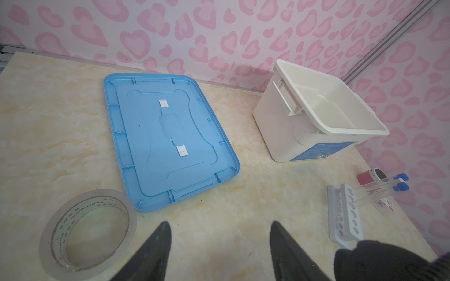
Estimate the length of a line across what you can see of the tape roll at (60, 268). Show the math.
Real size ~ 9.4 cm
Edge pixels: (62, 206), (112, 264)
Size in pixels = sqrt((112 - 62)**2 + (264 - 206)**2) = 77 px
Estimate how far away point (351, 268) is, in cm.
11.9
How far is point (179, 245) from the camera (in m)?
0.264
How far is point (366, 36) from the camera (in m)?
0.617
